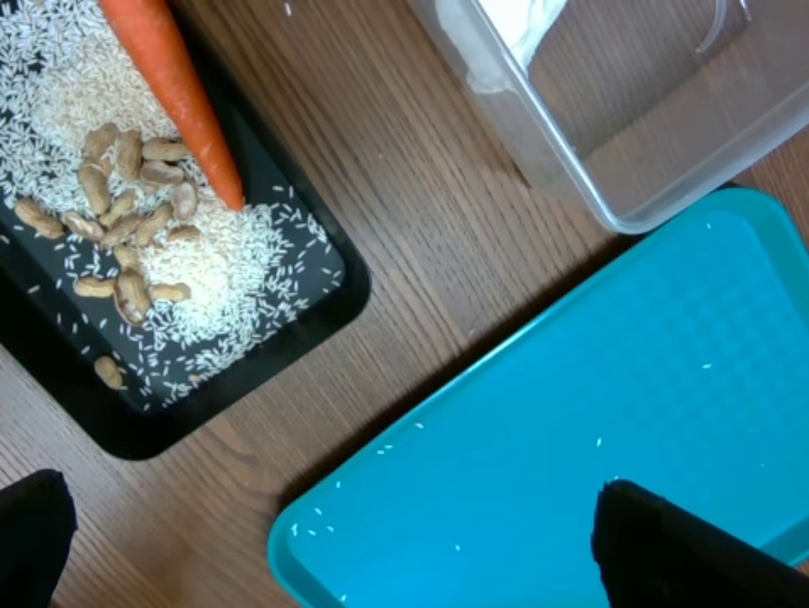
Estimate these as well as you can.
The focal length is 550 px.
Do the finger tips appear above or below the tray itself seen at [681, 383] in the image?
below

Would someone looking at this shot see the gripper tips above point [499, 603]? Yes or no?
yes

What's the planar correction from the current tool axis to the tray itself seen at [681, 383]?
right: 24.6 cm; down: 14.8 cm

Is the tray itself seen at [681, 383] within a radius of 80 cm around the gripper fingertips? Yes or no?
yes

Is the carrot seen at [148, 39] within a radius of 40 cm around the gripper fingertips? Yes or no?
yes

